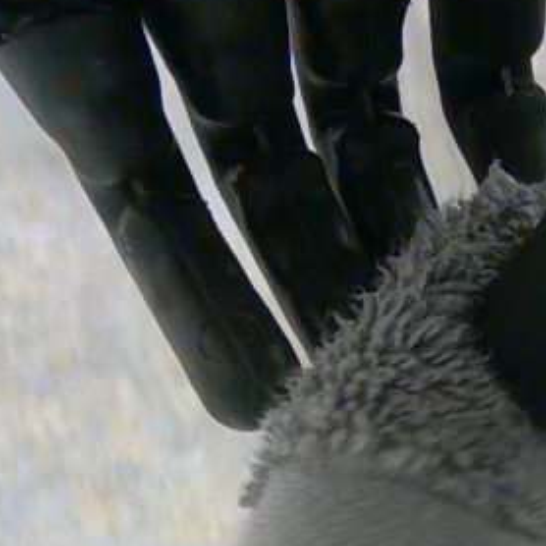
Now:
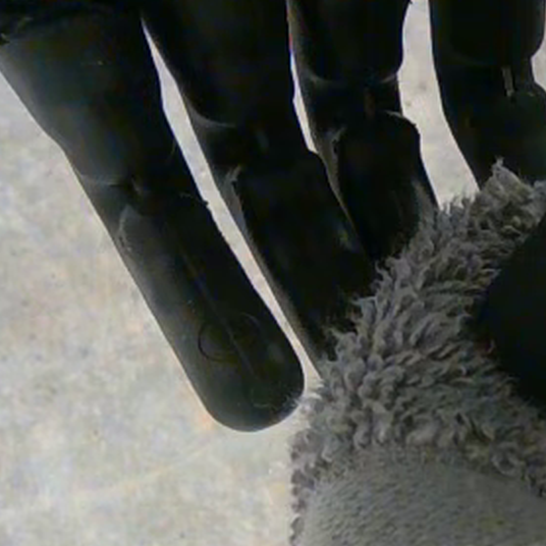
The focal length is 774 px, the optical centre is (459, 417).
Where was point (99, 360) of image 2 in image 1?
out of view
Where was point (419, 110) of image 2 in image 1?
hidden
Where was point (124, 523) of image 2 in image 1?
out of view
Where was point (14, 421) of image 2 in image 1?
out of view
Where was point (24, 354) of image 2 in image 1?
out of view
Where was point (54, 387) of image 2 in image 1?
out of view
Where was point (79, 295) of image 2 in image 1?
out of view
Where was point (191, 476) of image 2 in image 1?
out of view
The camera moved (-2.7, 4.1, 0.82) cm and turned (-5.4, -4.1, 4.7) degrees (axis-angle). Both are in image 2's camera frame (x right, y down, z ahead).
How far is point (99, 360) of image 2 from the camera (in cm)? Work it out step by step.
Match in image 1: out of view, so can't triangulate
Estimated depth ≈ 55.3 cm
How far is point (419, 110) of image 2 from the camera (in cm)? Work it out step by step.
Match in image 1: hidden, so can't triangulate
Estimated depth ≈ 58.0 cm
